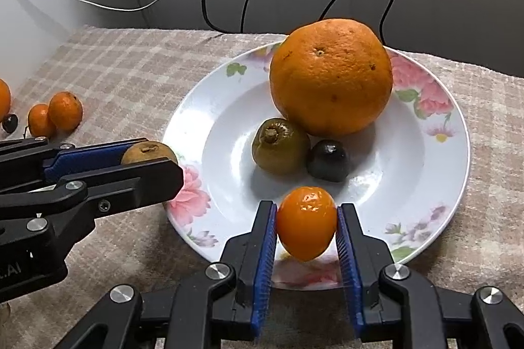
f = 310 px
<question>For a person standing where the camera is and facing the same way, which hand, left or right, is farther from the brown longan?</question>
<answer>Right</answer>
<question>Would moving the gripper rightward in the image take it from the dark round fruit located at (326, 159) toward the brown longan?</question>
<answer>No</answer>
